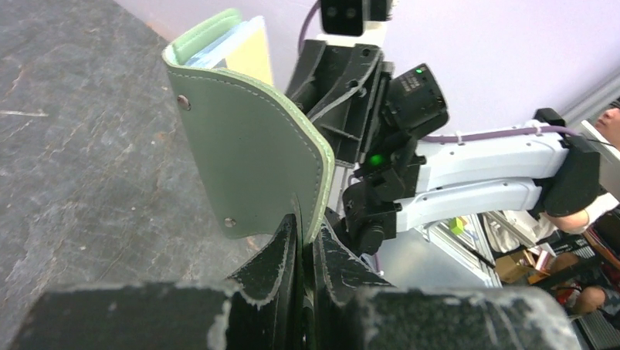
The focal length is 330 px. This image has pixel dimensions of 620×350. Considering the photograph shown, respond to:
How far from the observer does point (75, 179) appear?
36.9 centimetres

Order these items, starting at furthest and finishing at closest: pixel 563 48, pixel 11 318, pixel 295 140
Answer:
pixel 563 48, pixel 11 318, pixel 295 140

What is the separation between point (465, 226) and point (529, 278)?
2.57m

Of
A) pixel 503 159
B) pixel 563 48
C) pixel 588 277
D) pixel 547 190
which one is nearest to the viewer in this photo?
pixel 503 159

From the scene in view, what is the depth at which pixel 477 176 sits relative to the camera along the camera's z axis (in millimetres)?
415

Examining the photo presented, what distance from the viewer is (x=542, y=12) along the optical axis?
22.90 inches

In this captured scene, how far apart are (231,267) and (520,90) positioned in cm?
63.7

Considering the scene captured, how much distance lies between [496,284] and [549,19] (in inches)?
25.05

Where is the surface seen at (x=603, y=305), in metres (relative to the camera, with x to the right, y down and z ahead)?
(2.661, 1.188, 2.987)

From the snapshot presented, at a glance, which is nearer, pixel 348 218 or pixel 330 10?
pixel 330 10

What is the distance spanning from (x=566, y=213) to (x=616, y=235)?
10.064 ft

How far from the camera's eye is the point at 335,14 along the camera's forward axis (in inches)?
11.52

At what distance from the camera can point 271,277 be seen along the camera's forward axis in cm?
8.0

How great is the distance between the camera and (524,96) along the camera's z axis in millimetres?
666

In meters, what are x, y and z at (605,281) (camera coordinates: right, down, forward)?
(2.614, 0.946, 2.913)

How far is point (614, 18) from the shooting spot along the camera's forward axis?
1.887 ft

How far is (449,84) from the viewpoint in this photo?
67.0cm

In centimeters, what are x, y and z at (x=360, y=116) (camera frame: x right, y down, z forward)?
(4.1, -4.8, 27.2)

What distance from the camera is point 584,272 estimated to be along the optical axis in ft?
9.48

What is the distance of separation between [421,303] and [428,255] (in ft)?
2.56

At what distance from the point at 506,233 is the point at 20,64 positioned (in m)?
1.50

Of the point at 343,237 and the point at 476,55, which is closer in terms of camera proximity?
the point at 343,237

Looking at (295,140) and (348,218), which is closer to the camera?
(295,140)
